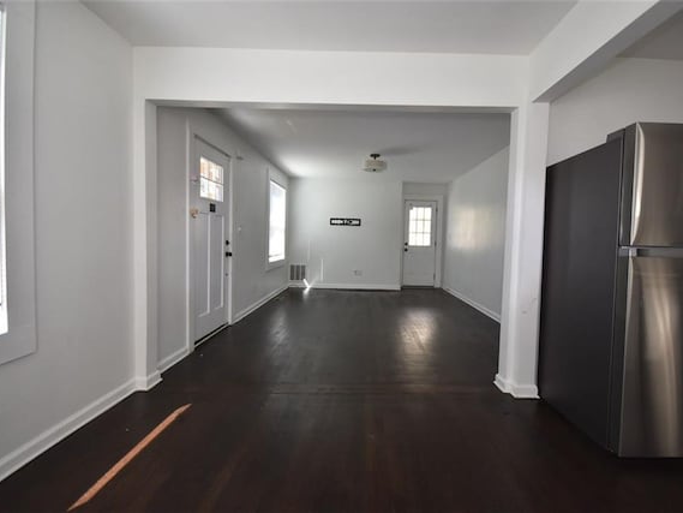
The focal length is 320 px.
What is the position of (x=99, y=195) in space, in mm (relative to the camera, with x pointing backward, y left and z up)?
(-2151, 1583, 401)

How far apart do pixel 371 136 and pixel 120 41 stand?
2654 mm

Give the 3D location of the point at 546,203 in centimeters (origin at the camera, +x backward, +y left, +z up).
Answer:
(-239, -161, 41)

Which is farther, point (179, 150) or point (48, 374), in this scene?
point (179, 150)

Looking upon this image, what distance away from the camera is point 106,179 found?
2.21 meters

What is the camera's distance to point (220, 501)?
1.46 meters

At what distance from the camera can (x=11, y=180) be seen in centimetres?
161

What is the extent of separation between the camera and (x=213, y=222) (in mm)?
3717

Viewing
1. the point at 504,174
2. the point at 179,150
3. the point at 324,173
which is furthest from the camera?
the point at 324,173

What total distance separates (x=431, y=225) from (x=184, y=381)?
6365 mm

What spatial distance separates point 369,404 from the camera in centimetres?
229

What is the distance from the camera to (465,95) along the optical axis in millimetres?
2348

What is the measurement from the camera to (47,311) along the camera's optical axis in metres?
1.83

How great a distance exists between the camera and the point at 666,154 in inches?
62.0

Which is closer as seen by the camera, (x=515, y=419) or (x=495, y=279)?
(x=515, y=419)

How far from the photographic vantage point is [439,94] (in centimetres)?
235

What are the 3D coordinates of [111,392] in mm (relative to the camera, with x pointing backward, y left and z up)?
(-2276, 1595, -944)

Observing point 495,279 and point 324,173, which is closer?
point 495,279

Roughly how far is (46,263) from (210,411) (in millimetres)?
1311

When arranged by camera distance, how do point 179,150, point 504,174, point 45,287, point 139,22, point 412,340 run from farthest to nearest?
1. point 504,174
2. point 412,340
3. point 179,150
4. point 139,22
5. point 45,287

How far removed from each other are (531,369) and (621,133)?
1740 millimetres

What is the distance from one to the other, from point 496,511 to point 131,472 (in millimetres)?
1773

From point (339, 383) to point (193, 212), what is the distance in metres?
2.17
